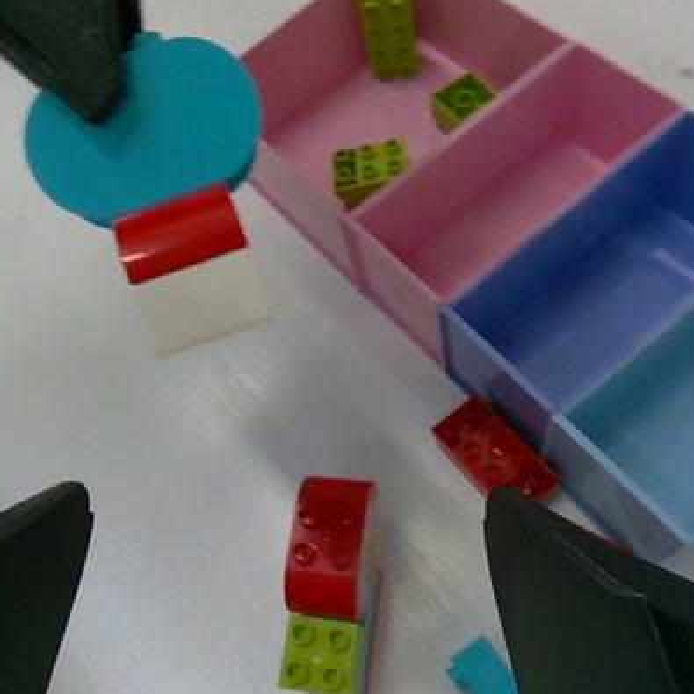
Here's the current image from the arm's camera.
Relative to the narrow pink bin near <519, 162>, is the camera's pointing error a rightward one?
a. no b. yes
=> a
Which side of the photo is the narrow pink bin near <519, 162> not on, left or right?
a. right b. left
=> b
